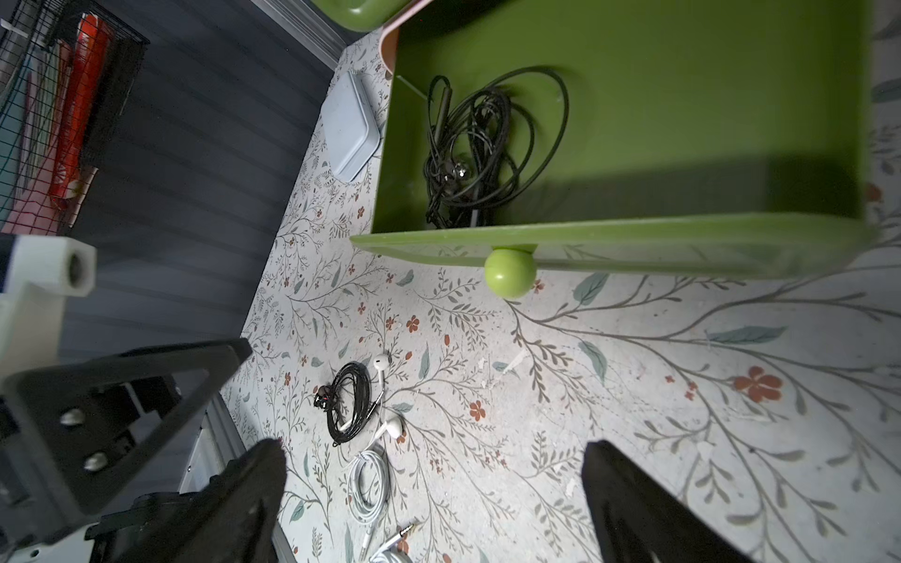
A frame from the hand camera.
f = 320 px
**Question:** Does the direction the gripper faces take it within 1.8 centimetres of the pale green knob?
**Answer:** No.

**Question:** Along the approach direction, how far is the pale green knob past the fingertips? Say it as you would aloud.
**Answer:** Six centimetres.

